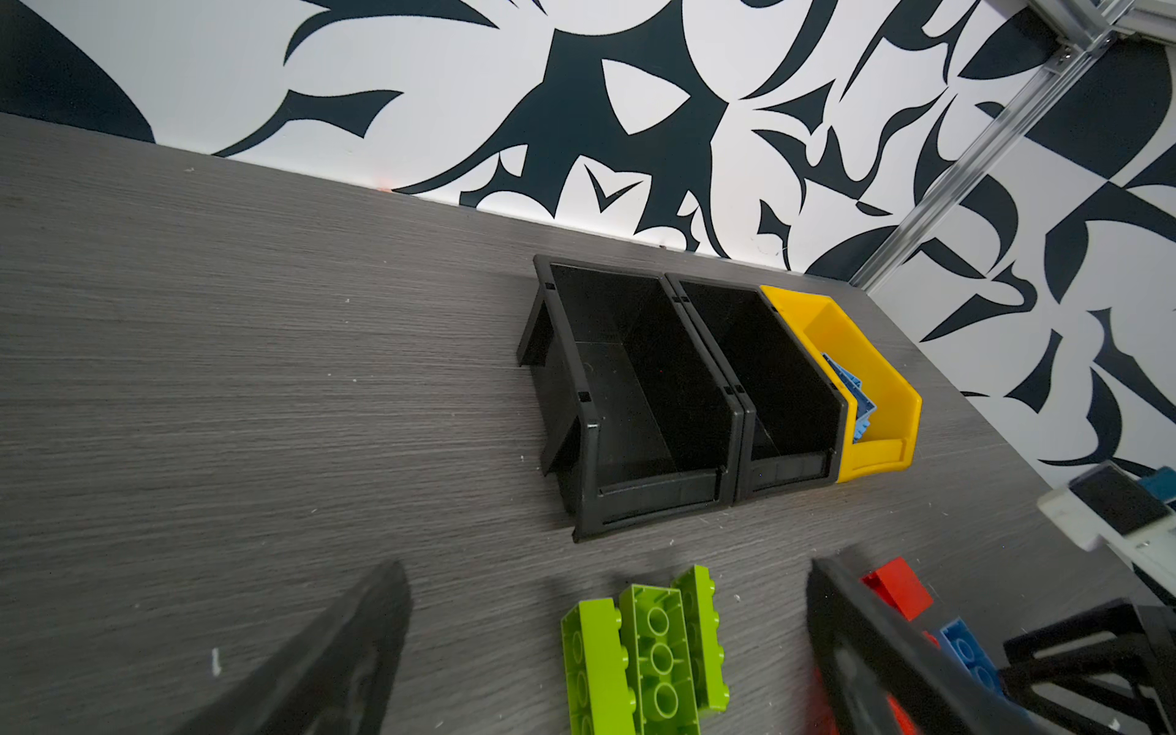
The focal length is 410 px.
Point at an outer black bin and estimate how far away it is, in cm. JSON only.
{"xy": [643, 411], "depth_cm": 35.5}
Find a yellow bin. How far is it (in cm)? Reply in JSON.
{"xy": [827, 330], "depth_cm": 46.2}
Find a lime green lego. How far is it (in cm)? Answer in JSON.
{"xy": [696, 585], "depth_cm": 23.7}
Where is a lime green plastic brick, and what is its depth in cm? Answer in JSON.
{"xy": [602, 700], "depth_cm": 18.3}
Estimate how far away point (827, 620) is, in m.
0.086
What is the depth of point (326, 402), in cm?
25.7
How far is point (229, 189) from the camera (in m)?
0.345
